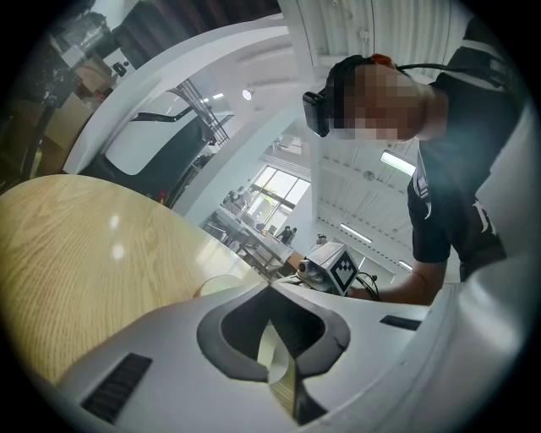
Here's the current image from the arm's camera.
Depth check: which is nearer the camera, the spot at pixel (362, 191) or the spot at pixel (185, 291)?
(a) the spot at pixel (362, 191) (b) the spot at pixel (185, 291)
b

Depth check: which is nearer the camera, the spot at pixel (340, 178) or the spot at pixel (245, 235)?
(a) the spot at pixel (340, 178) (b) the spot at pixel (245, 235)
b

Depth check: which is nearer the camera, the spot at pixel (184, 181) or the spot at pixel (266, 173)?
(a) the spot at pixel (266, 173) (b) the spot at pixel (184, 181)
b

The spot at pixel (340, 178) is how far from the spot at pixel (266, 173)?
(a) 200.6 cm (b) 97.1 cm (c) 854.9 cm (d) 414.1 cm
d

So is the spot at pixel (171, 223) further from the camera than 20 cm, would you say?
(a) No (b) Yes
b

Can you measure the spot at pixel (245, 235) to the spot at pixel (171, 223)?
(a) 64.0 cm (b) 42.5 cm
a

